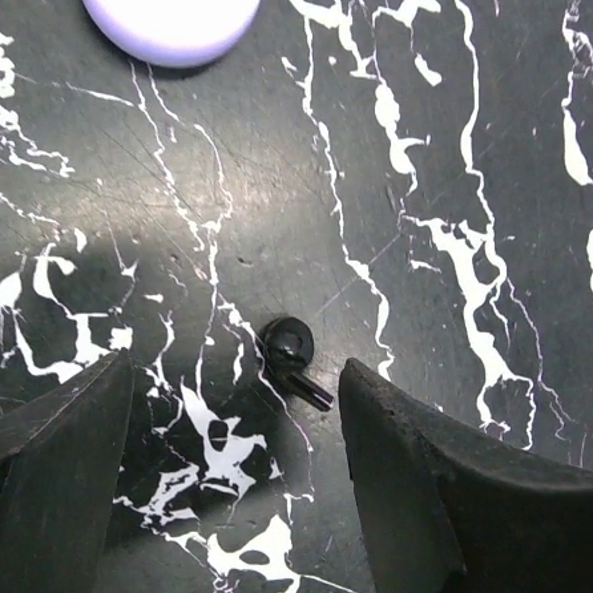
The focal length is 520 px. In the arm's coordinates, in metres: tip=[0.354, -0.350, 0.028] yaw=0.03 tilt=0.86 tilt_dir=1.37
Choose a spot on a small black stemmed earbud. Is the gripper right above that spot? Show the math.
Small black stemmed earbud: pixel (289, 338)
Where the gripper would land: (225, 359)
Gap right in the image ≈ 0.017 m
Gap up in the image ≈ 0.007 m
Image right, in the arm's axes = (cos(yaw), sin(yaw)) = (cos(0.03), sin(0.03)) = (1.000, 0.030)
Image up, in the arm's axes = (-sin(yaw), cos(yaw)) = (-0.030, 1.000)
Move = gap right × image right + gap up × image up = 0.017 × (1.000, 0.030) + 0.007 × (-0.030, 1.000) = (0.017, 0.008) m
New position = tip + move = (0.354, -0.350) + (0.017, 0.008) = (0.371, -0.342) m
Length of the move = √(0.017² + 0.008²) = 0.019 m
Lined up (within 0.02 m)? 0.019 < 0.02, so yes
